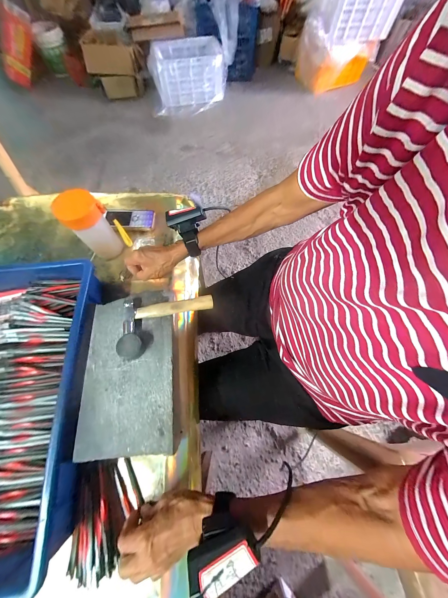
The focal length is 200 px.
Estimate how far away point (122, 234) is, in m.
0.425
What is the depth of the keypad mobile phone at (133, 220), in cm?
48.4
